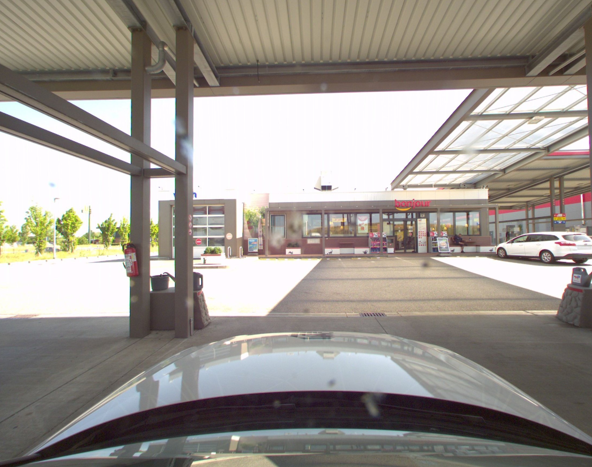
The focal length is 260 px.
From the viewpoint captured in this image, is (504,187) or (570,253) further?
(504,187)

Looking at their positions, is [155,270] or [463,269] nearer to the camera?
[463,269]

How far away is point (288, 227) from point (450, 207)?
34.9ft

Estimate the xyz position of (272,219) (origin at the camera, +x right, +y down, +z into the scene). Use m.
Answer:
(-1.64, -0.99, 18.55)

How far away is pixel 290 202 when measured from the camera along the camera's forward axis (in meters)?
18.5

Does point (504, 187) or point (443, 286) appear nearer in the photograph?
point (443, 286)

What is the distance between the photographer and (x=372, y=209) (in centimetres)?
1808

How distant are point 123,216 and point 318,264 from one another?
1415 inches

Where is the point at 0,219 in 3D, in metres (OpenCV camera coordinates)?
(-27.05, -1.32, 25.43)

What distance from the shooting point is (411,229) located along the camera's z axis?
18.0m

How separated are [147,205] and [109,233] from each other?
44.6 meters

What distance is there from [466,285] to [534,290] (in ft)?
4.98

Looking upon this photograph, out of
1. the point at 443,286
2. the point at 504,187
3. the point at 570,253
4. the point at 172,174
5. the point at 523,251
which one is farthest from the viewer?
the point at 504,187

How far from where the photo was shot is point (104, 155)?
343cm

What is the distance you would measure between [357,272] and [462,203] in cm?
1212

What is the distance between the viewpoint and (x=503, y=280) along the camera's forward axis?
7946 mm

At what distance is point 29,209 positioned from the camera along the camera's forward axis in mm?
24634

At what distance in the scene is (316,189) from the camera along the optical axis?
71.1 ft

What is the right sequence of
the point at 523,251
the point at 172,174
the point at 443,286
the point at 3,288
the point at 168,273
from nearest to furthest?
the point at 172,174
the point at 168,273
the point at 443,286
the point at 3,288
the point at 523,251

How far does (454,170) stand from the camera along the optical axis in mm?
15071

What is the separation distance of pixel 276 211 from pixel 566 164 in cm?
2116

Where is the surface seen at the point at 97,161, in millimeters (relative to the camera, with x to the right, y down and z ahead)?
(-2455, -884, 3375)

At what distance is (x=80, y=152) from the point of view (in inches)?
121
